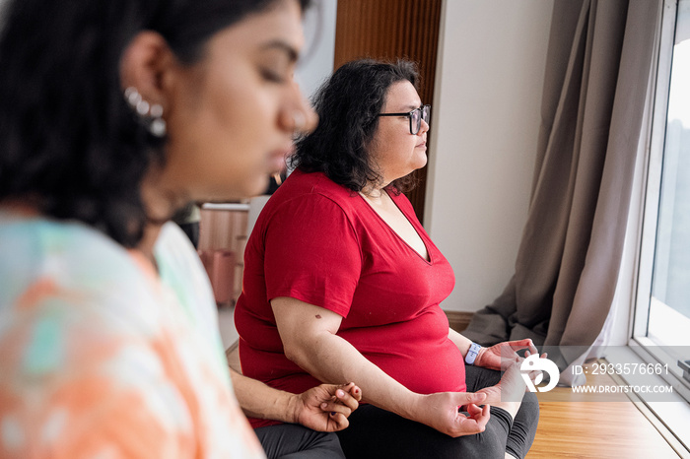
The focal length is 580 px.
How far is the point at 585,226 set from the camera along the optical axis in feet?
9.61

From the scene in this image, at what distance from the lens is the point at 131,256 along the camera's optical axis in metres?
0.43

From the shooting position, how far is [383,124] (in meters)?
1.55

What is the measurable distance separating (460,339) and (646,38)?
1.80 m

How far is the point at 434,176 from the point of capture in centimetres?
361

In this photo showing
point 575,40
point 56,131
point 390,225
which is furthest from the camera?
point 575,40

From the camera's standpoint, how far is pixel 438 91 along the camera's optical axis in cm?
370

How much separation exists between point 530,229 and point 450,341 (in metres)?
1.91

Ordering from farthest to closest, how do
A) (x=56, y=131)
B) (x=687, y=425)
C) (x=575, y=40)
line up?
(x=575, y=40) → (x=687, y=425) → (x=56, y=131)

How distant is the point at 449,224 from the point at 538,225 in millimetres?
554

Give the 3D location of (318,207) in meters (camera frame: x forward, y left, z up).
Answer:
(1.33, 0.06, 0.05)

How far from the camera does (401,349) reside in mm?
1379

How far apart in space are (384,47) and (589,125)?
177cm

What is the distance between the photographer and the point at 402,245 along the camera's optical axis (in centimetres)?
144

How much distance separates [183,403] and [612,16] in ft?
9.70

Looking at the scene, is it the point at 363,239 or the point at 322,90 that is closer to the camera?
the point at 363,239

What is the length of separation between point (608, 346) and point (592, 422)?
0.83m

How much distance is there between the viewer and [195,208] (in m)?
0.58

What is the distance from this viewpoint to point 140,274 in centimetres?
41

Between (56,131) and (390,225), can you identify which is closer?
(56,131)

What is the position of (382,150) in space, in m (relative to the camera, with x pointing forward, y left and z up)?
(1.56, -0.10, 0.21)

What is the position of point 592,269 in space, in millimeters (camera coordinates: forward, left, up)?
(2793, -1186, -191)

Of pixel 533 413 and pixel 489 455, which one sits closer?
pixel 489 455
